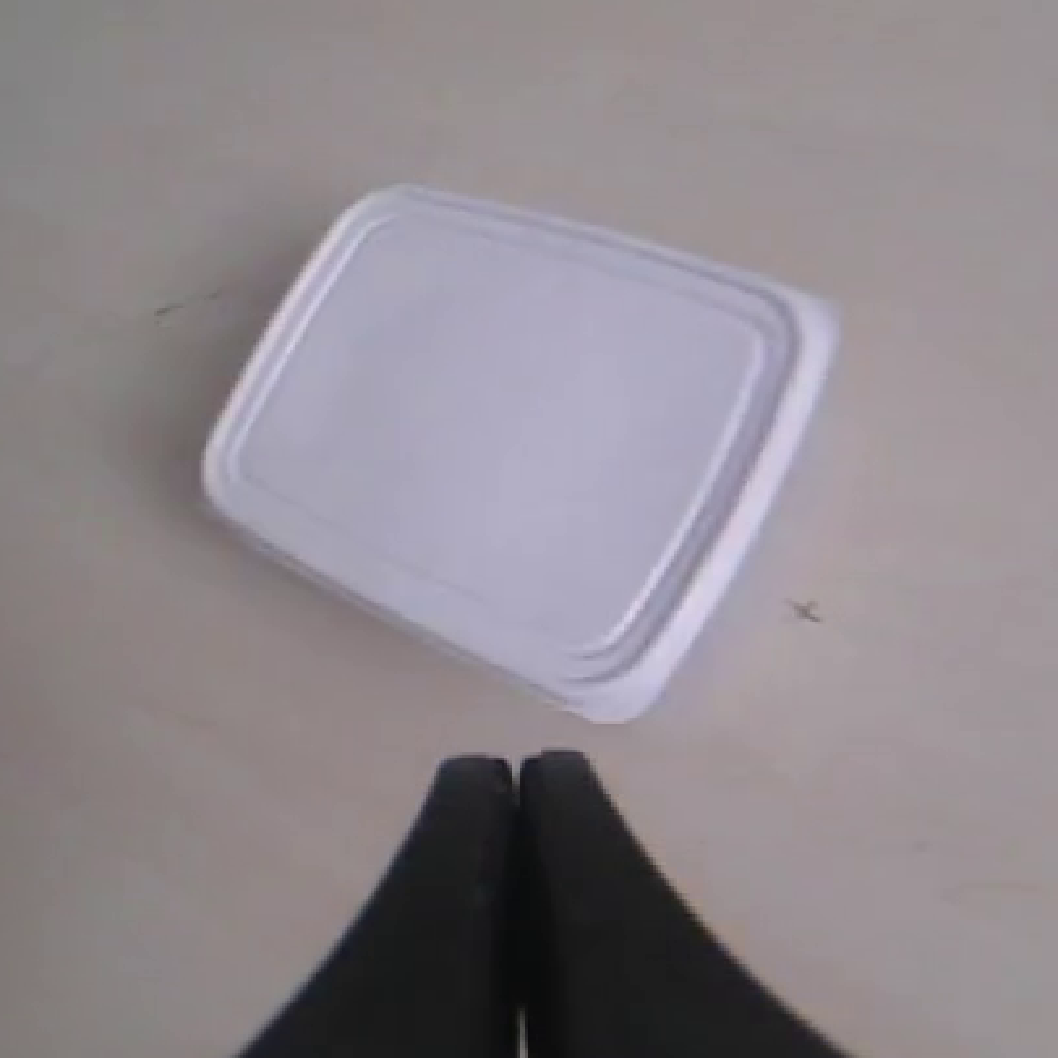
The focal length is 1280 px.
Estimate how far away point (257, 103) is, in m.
0.600
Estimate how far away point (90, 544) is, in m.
0.536
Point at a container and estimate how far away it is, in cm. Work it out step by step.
Position in the image: (510, 442)
Opposite edges: (411, 625), (615, 234)
Size in the image = sqrt((615 - 411)**2 + (625 - 234)**2) = 441 px
True size ~ 13.4 cm
Depth = focal length * true size / size in the image = 1280 * 13.4 / 441 = 38.9 cm
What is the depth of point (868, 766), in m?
0.360
